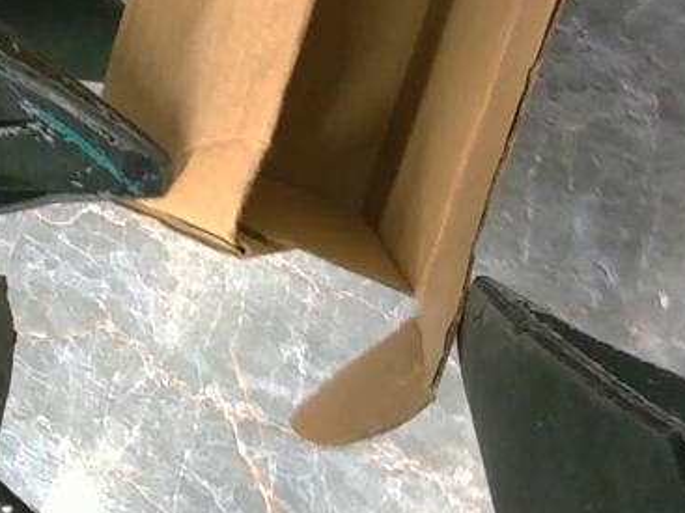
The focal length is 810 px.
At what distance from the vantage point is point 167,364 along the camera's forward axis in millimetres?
312

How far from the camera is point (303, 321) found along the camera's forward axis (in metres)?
0.295

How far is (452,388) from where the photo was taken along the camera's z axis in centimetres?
28.5

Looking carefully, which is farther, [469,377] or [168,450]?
[168,450]

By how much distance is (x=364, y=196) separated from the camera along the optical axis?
0.274m

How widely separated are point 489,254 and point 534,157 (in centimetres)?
3.5

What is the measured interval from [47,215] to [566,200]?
19.7 centimetres

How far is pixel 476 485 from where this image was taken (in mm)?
287

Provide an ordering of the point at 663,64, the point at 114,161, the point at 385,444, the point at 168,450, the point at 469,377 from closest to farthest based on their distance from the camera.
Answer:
the point at 469,377 → the point at 114,161 → the point at 663,64 → the point at 385,444 → the point at 168,450

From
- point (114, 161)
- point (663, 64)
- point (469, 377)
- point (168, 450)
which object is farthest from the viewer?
point (168, 450)

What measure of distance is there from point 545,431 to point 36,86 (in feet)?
0.398

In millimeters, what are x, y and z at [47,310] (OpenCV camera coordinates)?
(-122, 23, 324)

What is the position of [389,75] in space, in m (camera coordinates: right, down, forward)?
(0.015, -0.059, 0.265)

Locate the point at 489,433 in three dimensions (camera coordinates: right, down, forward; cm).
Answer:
(2.3, 2.8, 13.7)

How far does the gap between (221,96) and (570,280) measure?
13.5cm

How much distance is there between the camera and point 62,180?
7.35 inches

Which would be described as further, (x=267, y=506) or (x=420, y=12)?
(x=267, y=506)

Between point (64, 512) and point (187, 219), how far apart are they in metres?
0.198

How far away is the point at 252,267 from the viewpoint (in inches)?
11.70

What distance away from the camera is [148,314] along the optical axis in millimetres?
311

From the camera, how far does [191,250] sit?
11.90 inches

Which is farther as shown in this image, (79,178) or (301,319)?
(301,319)

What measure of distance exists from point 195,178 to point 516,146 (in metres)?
0.117
